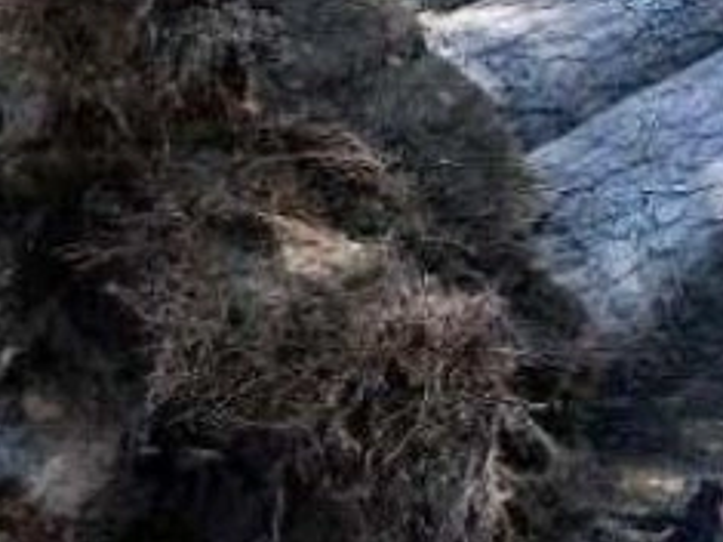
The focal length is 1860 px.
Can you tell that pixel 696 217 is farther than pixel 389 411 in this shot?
Yes

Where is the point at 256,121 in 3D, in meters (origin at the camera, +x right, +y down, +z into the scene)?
(-0.18, -0.25, 3.14)

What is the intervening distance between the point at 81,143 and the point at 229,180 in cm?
26

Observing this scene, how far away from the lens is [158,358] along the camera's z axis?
301cm

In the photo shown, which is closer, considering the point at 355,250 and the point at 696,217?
the point at 355,250

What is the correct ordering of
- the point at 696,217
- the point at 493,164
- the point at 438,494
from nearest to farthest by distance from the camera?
1. the point at 438,494
2. the point at 493,164
3. the point at 696,217

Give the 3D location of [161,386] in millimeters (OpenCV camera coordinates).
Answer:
(-313, 180, 2947)

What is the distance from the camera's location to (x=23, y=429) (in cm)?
319

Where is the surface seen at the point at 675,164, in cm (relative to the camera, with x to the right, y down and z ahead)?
(75, -25, 443)

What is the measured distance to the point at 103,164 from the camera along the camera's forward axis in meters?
3.16

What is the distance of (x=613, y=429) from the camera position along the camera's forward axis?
4721mm

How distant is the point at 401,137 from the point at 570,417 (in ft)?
1.96

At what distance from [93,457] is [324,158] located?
2.07 ft

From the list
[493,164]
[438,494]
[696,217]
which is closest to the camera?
[438,494]

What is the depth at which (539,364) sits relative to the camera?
10.7ft

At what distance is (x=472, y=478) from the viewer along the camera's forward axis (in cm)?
288

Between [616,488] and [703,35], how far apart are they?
5.14 feet

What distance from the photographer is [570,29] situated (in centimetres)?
495

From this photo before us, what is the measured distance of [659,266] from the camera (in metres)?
4.17

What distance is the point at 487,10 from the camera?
501 cm

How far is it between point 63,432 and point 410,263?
66 centimetres

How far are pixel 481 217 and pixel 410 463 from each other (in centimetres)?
57
